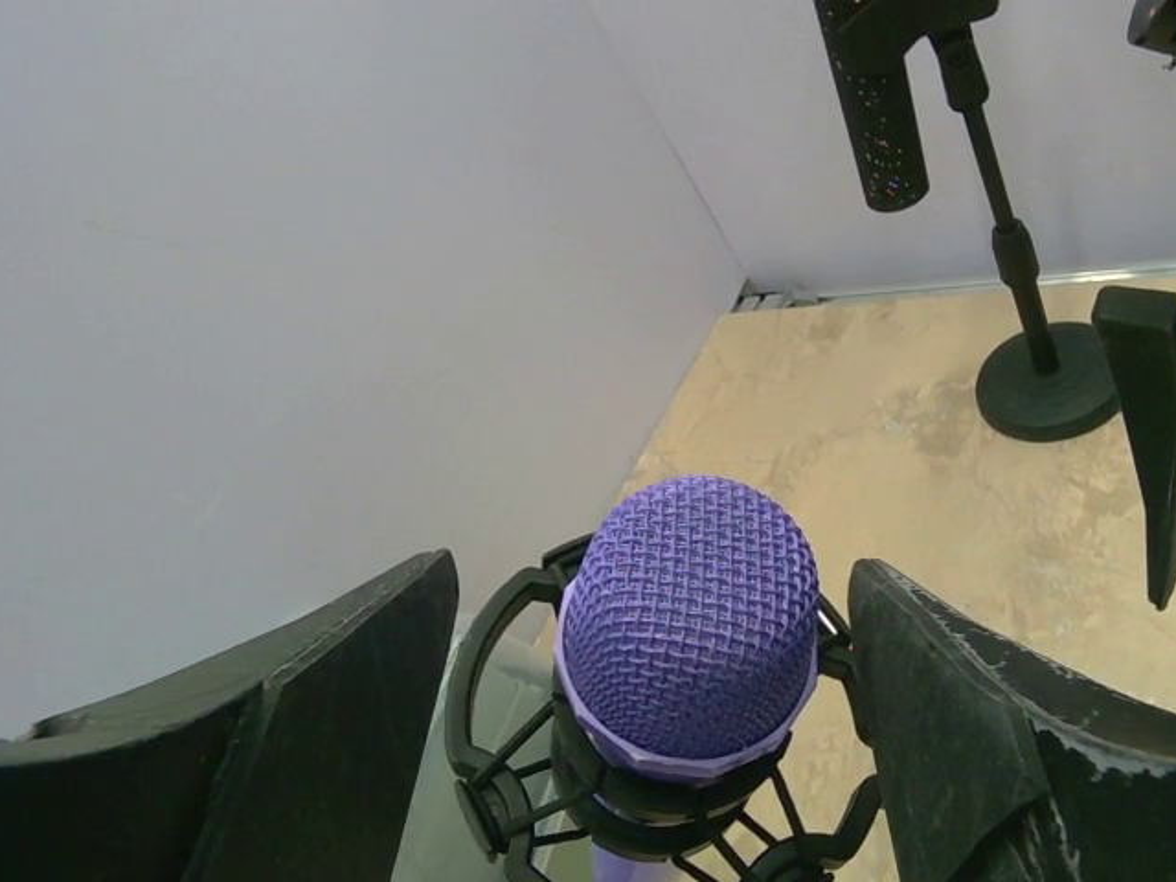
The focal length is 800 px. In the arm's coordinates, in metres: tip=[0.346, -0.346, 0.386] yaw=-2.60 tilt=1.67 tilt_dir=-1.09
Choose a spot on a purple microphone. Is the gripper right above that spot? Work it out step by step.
Purple microphone: at (688, 671)
Where the gripper would land: (650, 575)
Gap right in the image ~ 0.009 m
Gap up in the image ~ -0.024 m
Image right, in the arm's axes = (cos(yaw), sin(yaw)) = (cos(-2.60), sin(-2.60)) = (-0.857, -0.516)
Image up, in the arm's axes = (-sin(yaw), cos(yaw)) = (0.516, -0.857)
Move = gap right * image right + gap up * image up = 0.009 * (-0.857, -0.516) + (-0.024) * (0.516, -0.857) = (-0.020, 0.016) m
Target = tip + move = (0.346, -0.346) + (-0.020, 0.016) = (0.326, -0.330) m
Length of the move = sqrt((-0.020)**2 + 0.016**2) = 0.026 m
Lined up (within 0.02 m)? 0.026 >= 0.02, so no
